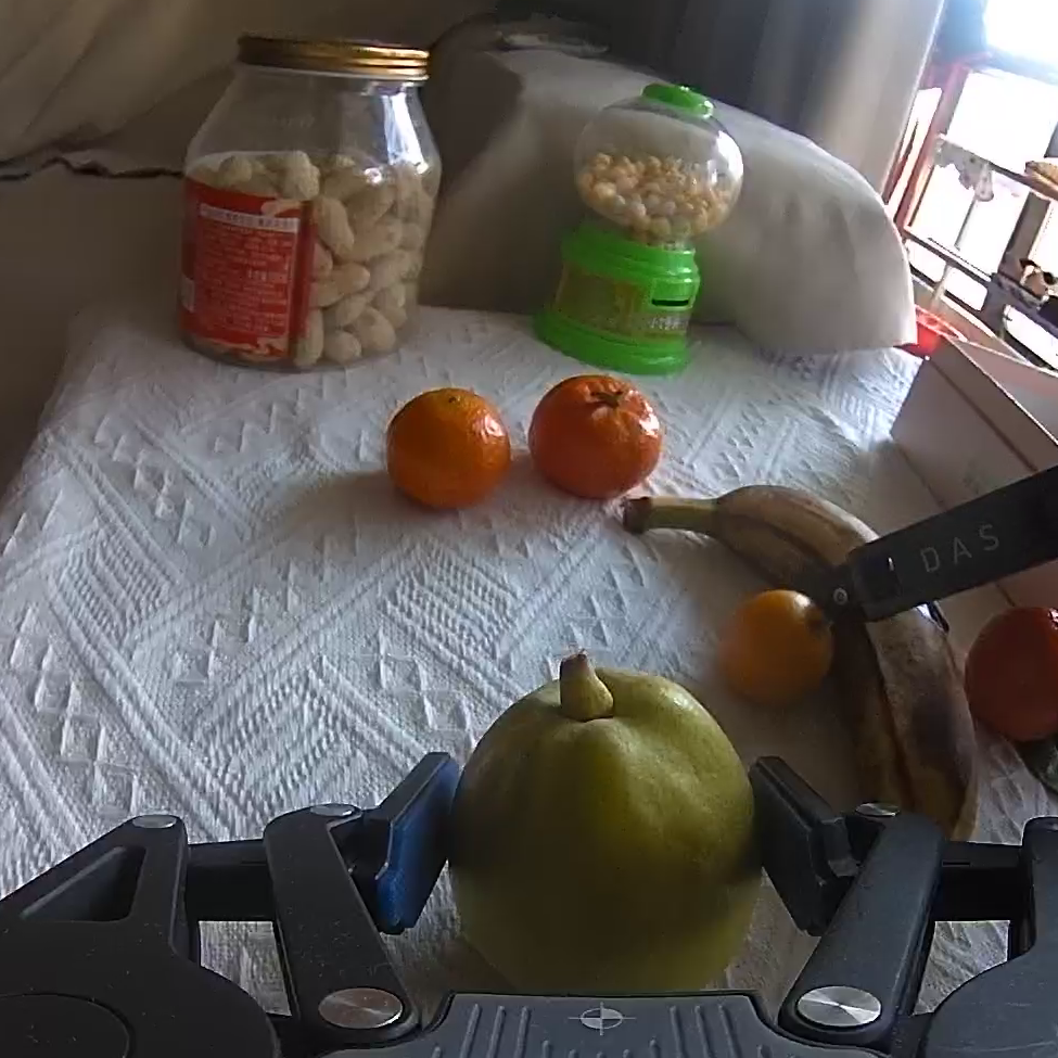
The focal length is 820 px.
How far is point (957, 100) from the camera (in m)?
2.817
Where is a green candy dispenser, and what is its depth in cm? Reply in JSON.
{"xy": [652, 166], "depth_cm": 36.7}
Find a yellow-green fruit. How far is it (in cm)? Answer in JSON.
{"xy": [604, 862], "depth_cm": 10.7}
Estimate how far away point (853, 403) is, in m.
0.464
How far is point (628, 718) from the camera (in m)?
0.120
